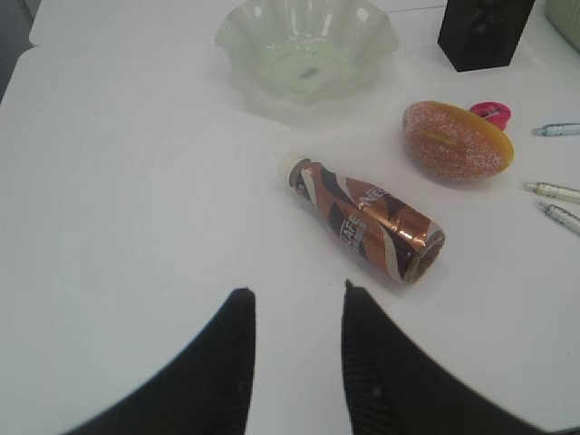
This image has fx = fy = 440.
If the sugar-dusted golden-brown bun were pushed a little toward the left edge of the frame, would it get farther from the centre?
No
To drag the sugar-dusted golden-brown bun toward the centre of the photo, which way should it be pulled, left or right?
Left
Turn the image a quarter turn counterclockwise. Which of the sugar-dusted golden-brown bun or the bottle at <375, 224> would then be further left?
The sugar-dusted golden-brown bun
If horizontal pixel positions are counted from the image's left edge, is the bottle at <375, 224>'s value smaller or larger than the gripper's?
Larger
